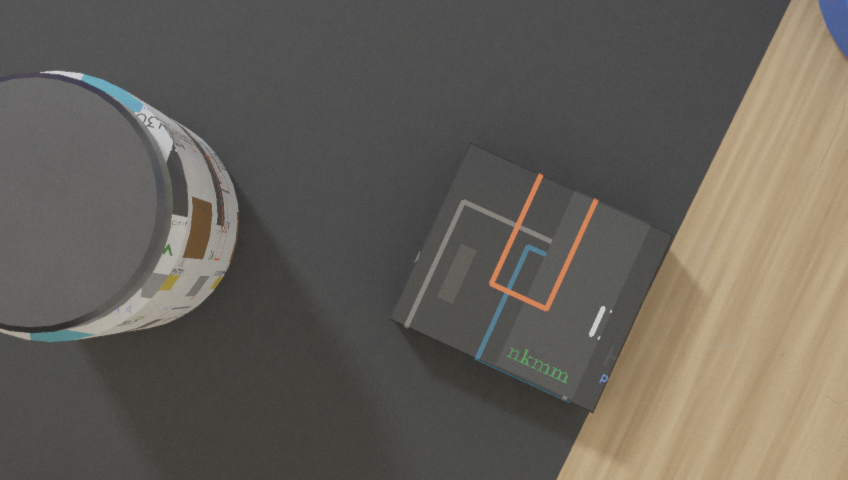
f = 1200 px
Checking the jar located at <104, 211> against the box located at <531, 277>, the farther from the camera turns out to be the box.
Comparing how far pixel <204, 207> and pixel <344, 171> are from the camera, the nearer is pixel <204, 207>.
The camera sees pixel <334, 141> at a depth of 19.4 inches.
The actual distance between the box located at <531, 277> and the jar located at <104, 211> is close to 6.7 inches.
Pixel <420, 318> lies at roughly 18.2 inches from the camera.
Looking through the camera, pixel <434, 230> is about 18.2 inches away.
